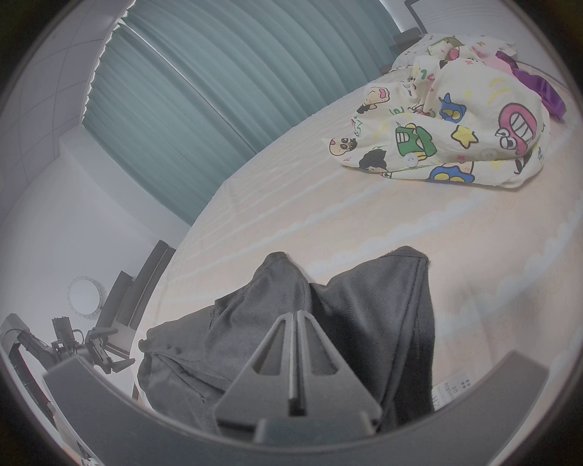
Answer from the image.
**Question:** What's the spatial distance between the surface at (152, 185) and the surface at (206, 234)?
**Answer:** 83.9 inches

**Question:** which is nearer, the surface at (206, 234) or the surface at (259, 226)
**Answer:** the surface at (259, 226)

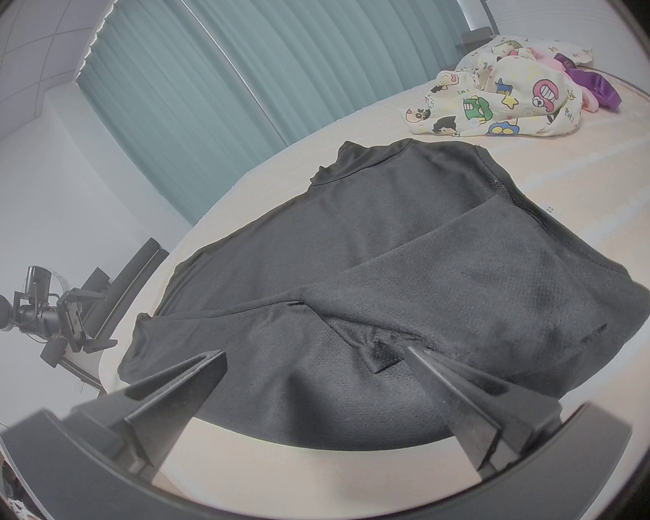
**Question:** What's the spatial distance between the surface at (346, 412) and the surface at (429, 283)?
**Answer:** 3.1 inches

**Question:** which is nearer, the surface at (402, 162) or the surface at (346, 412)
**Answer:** the surface at (346, 412)

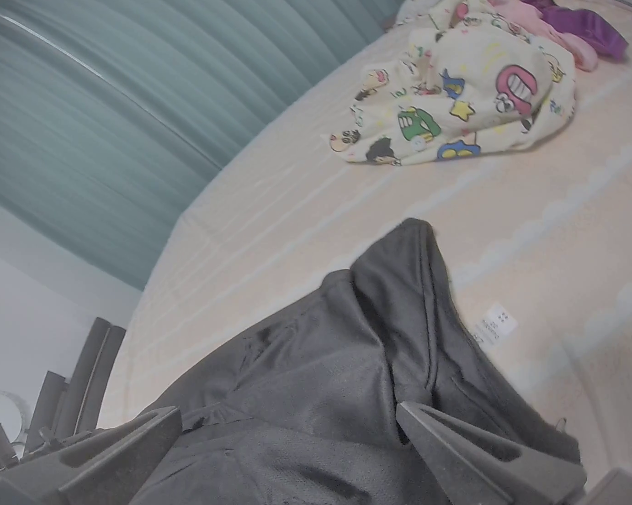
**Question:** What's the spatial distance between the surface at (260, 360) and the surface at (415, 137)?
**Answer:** 10.8 inches

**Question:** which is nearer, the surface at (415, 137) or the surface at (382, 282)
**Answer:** the surface at (382, 282)

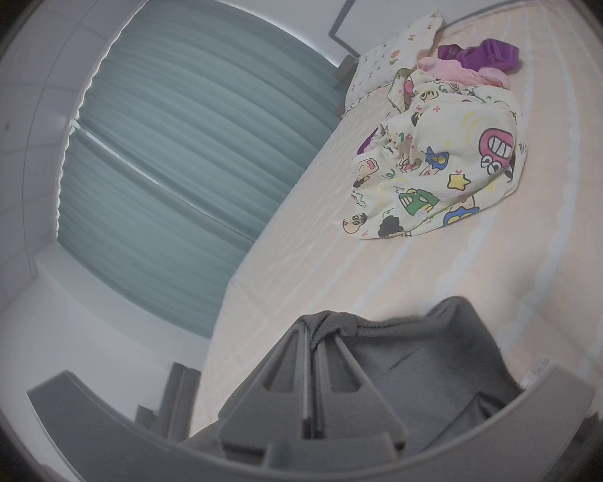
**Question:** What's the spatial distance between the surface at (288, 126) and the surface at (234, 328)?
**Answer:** 56.8 inches

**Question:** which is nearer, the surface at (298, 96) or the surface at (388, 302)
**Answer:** the surface at (388, 302)

